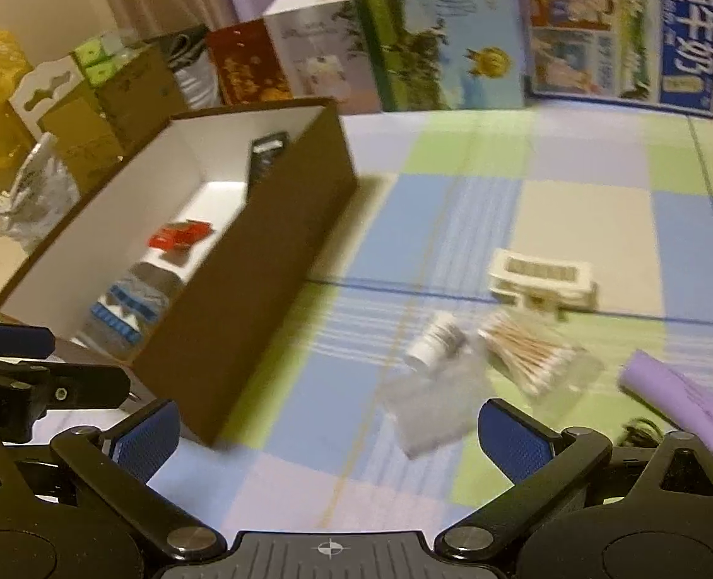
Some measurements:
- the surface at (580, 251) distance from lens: 0.402m
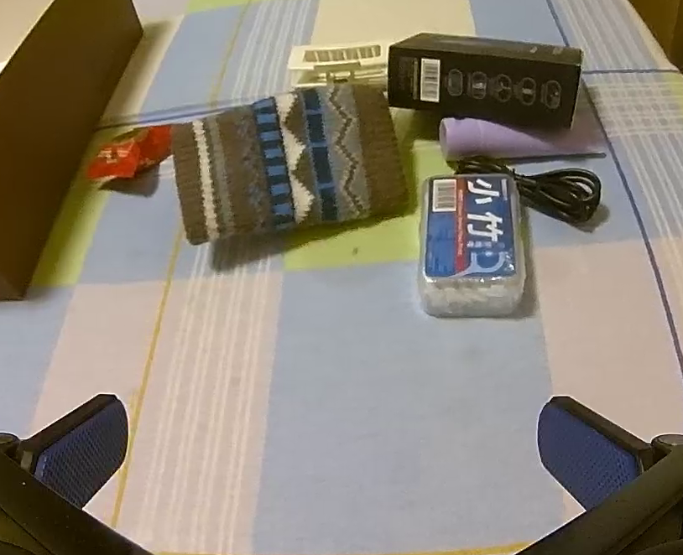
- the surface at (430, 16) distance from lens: 0.535m
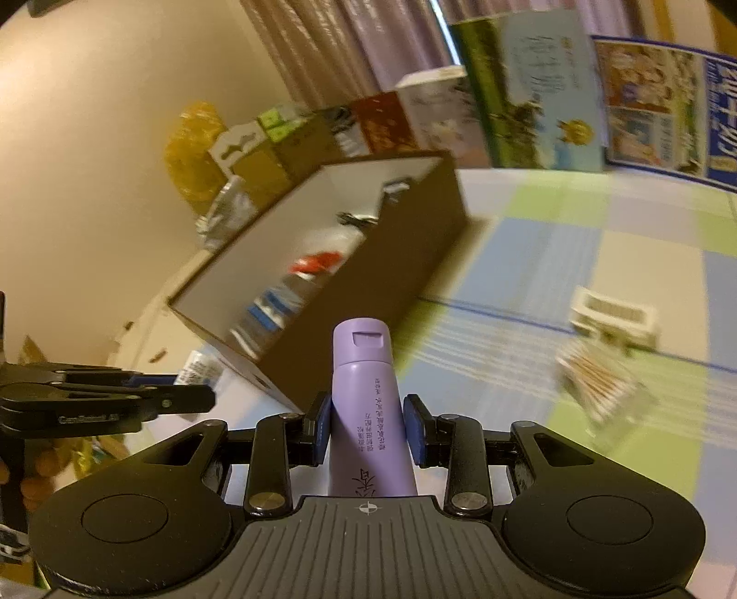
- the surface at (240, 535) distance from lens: 0.048m
